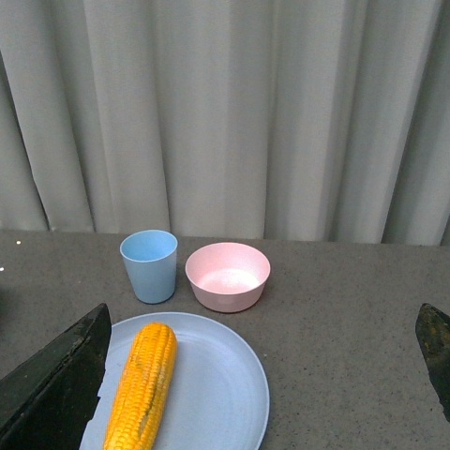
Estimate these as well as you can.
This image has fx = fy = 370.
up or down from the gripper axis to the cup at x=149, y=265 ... Down.
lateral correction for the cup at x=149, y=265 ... Left.
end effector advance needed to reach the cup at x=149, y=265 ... 12.6 in.
